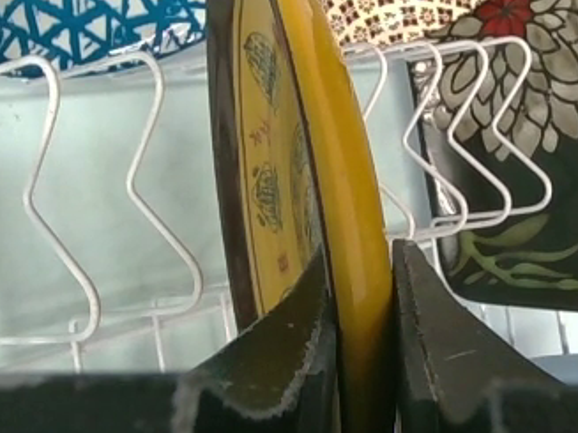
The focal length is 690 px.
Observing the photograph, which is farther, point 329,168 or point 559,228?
point 559,228

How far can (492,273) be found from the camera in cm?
33.3

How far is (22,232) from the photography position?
0.282 m

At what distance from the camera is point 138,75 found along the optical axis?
0.302m

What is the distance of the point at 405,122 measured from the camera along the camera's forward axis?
366 millimetres

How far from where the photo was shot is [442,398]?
0.069 meters

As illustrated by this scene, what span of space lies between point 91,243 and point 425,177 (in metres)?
0.169

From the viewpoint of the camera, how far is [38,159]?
276 mm

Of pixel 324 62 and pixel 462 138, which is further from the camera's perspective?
pixel 462 138

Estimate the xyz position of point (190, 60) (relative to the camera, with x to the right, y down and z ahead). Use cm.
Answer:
(-4.4, -7.1, 31.6)

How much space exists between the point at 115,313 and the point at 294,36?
0.660ft

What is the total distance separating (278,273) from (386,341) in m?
0.099

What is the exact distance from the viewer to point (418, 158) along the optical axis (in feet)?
1.149

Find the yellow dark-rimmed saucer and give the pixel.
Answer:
(276, 101)

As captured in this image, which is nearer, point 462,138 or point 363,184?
point 363,184

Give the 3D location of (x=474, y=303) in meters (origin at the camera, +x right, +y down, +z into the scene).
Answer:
(0.102, 0.047, 0.373)

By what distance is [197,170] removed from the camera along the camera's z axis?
0.316 m

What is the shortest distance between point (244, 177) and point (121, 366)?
0.121m
